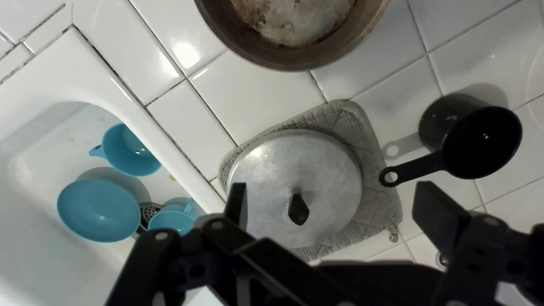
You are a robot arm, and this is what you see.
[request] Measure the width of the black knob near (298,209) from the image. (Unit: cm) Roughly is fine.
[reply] 2 centimetres
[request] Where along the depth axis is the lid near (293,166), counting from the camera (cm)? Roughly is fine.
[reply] 33 centimetres
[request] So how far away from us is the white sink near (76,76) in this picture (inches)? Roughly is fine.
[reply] 12 inches
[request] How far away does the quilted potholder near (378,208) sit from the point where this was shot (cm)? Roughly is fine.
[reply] 39 centimetres
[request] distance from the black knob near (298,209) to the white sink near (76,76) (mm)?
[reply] 261 millimetres
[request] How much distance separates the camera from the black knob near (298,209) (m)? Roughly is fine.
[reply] 0.31 metres
